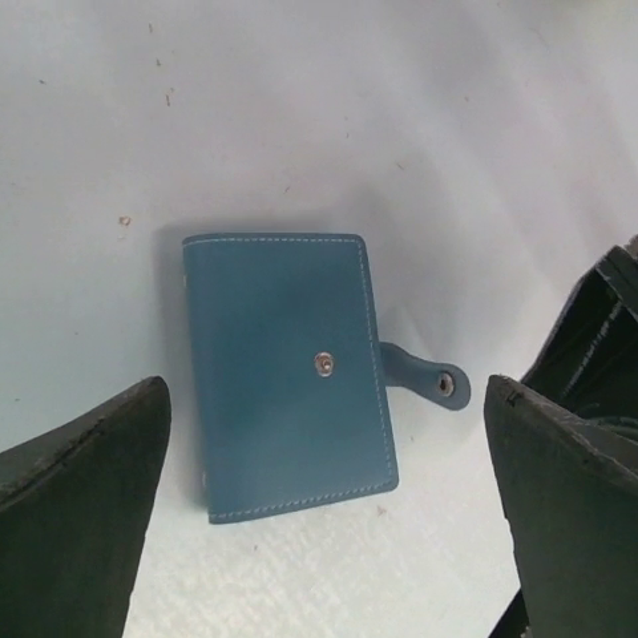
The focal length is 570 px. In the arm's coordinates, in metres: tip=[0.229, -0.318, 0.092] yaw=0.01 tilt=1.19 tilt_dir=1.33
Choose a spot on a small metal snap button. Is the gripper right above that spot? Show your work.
Small metal snap button: at (323, 359)
Spot straight below the gripper: (235, 407)
Gap right in the picture ≈ 0.033 m
Gap up in the picture ≈ 0.020 m
Picture right, in the arm's axes = (cos(yaw), sin(yaw)) = (cos(0.01), sin(0.01)) = (1.000, 0.010)
Picture up, in the arm's axes = (-sin(yaw), cos(yaw)) = (-0.010, 1.000)
Move = gap right × picture right + gap up × picture up = 0.033 × (1.000, 0.010) + 0.020 × (-0.010, 1.000) = (0.033, 0.020) m
New position = tip + move = (0.229, -0.318) + (0.033, 0.020) = (0.262, -0.298) m
Distance to move = √(0.033² + 0.020²) = 0.039 m
Lined up (within 0.02 m)? 0.039 ≥ 0.02, so no
